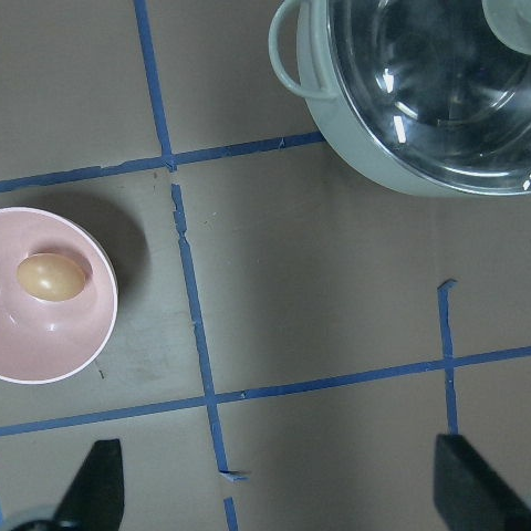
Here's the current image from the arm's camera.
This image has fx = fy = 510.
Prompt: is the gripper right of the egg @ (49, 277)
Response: Yes

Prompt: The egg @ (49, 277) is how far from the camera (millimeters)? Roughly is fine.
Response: About 452 millimetres

